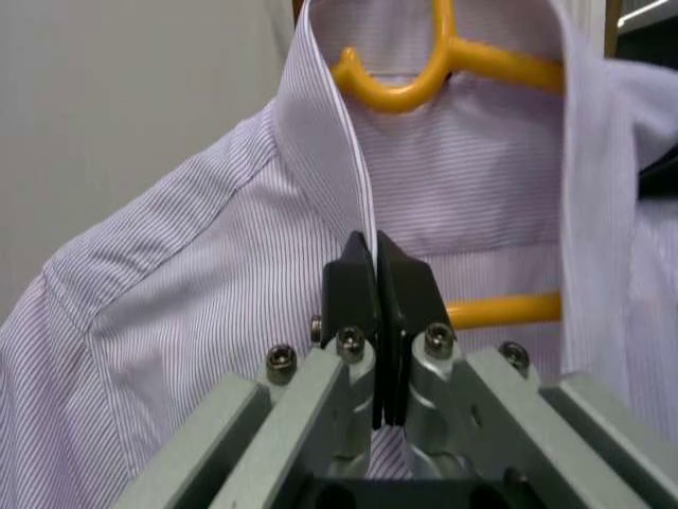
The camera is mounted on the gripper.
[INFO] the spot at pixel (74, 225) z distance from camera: 46.4 centimeters.
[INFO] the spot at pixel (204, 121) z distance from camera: 59.9 centimeters.
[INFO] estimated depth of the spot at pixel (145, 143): 52.2 centimeters.
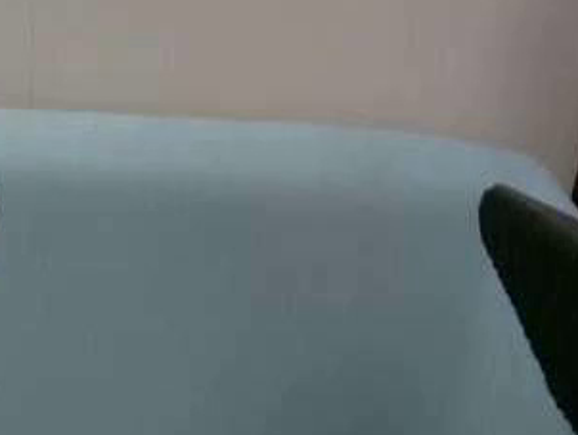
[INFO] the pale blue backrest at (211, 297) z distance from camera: 70.2 centimeters.
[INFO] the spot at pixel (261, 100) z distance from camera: 70.5 centimeters.
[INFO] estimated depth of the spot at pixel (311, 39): 71.0 centimeters.
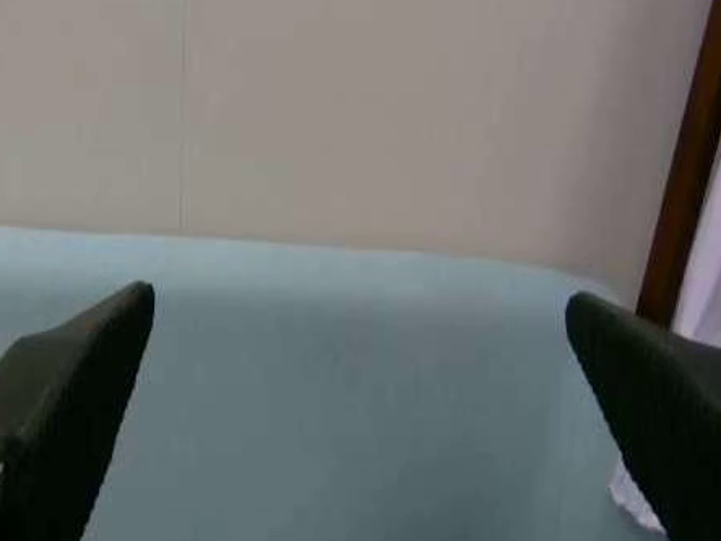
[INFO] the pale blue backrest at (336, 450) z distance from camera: 71.5 centimeters.
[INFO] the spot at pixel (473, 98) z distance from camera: 71.9 centimeters.
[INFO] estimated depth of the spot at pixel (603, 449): 75.8 centimeters.
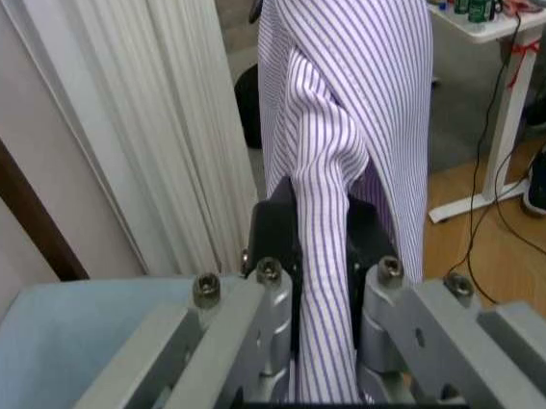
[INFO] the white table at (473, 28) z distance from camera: 99.6 centimeters.
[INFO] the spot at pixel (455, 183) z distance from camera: 153.8 centimeters.
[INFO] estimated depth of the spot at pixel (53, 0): 80.5 centimeters.
